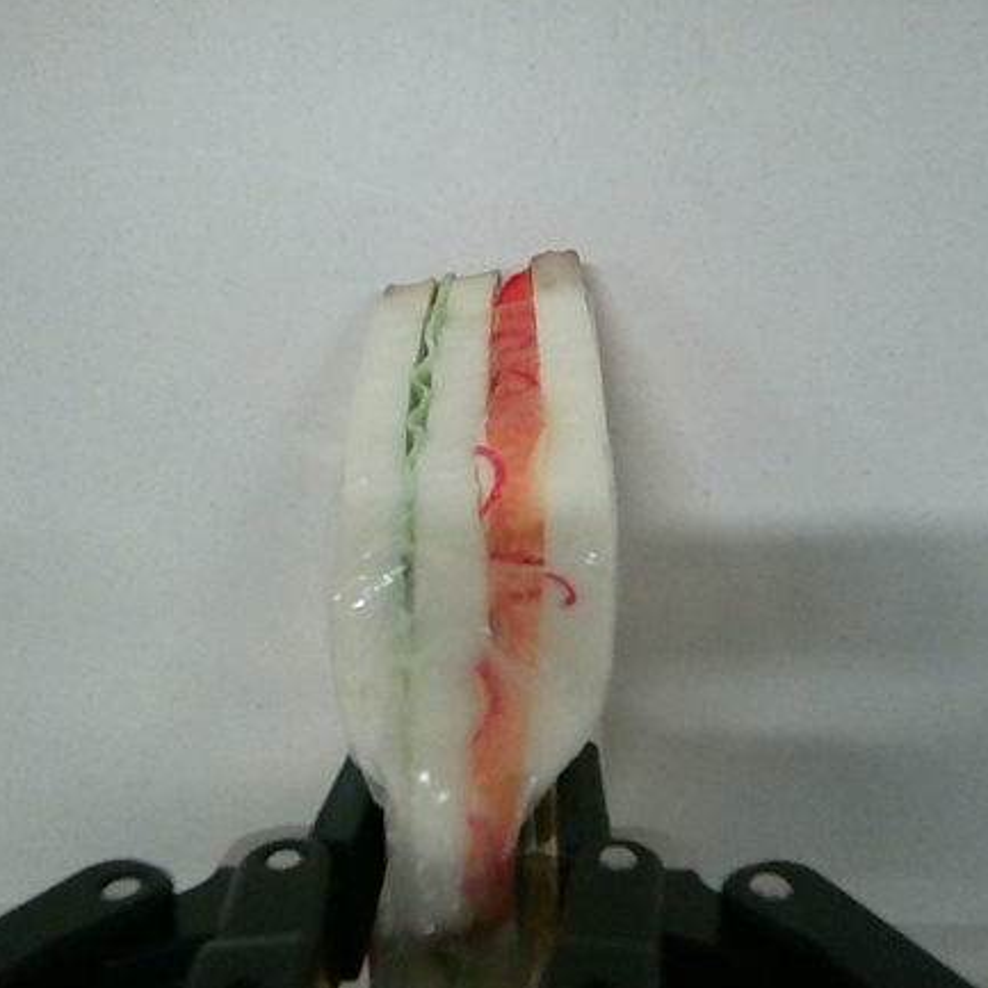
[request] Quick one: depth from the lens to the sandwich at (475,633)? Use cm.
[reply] 13.4 cm
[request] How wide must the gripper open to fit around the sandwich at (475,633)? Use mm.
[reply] 45 mm
